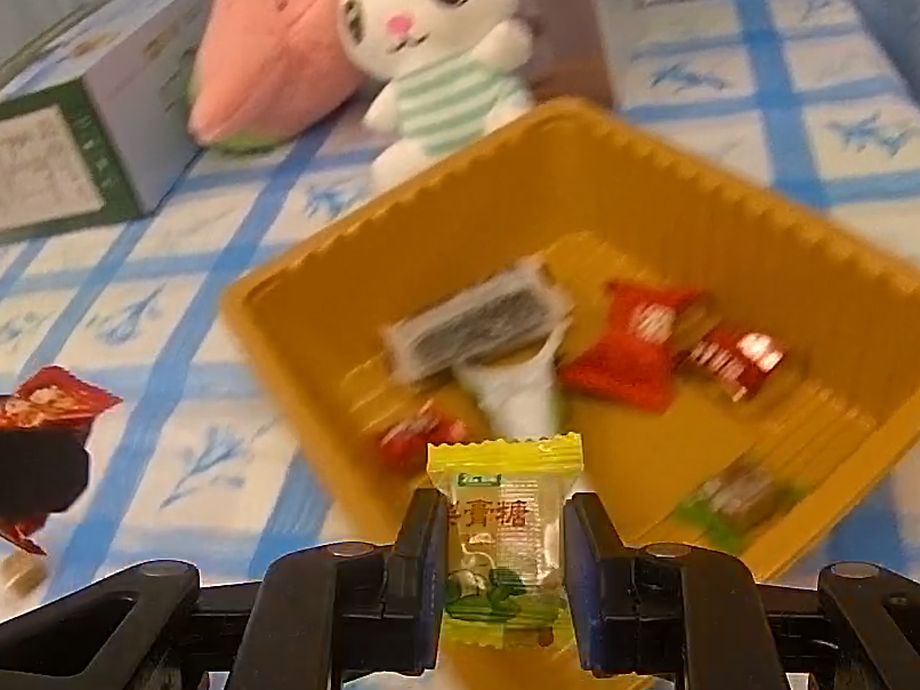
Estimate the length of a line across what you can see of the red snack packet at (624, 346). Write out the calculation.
Actual size ≈ 5.3 cm
Edge pixels: (610, 398), (643, 284)
Size in the image = √((643 - 610)² + (398 - 284)²) = 119 px
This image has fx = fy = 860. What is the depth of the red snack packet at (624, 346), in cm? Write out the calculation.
Distance from the camera = focal length × actual size / size in the image = 860 × 5.3 / 119 = 38.3 cm
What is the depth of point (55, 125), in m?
0.576
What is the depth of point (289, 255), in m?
0.401
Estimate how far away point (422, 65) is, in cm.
49.4
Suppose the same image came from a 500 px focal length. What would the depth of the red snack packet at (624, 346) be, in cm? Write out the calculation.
Distance from the camera = focal length × actual size / size in the image = 500 × 5.3 / 119 = 22.3 cm
